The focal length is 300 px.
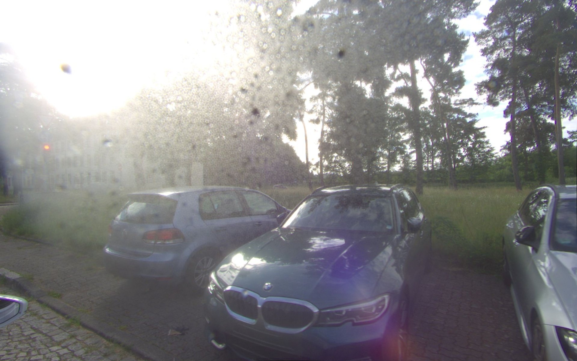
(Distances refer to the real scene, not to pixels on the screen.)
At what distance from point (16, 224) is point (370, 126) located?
11.0 m

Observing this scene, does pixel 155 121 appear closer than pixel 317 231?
No

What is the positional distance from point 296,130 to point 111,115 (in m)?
13.0

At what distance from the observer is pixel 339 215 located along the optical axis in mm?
4677

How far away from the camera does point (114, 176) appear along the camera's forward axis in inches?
2174

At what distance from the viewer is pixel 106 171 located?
56.4m

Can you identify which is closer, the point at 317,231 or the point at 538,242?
the point at 538,242

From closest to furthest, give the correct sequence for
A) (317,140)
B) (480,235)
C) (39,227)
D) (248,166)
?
(480,235)
(39,227)
(248,166)
(317,140)

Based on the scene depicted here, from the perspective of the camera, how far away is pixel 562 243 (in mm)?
2467

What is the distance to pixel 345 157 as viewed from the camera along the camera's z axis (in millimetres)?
8723

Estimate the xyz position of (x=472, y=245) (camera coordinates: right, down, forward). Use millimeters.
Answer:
(3286, 1030, 5283)

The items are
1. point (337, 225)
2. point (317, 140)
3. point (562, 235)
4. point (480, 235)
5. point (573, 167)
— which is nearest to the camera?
point (562, 235)

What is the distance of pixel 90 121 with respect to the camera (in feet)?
63.7

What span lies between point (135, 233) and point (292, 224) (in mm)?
2076

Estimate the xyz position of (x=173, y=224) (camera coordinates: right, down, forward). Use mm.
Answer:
(-1498, 484, 3841)

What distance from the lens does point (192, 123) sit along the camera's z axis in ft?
77.6

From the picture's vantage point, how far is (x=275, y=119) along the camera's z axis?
7799 millimetres

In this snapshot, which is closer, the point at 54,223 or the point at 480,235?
the point at 480,235

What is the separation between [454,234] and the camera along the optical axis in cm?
534

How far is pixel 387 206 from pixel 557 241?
194 cm

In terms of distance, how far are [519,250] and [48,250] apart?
9267 mm

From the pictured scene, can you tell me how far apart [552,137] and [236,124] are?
4482cm

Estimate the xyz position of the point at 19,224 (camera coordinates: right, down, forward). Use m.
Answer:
(-8.29, 1.13, 9.09)
